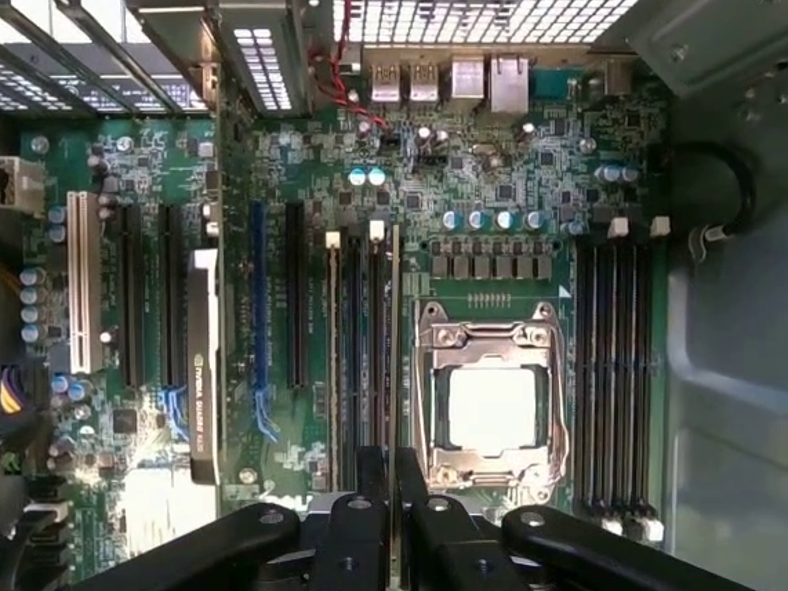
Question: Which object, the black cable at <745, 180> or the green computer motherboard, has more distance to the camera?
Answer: the green computer motherboard

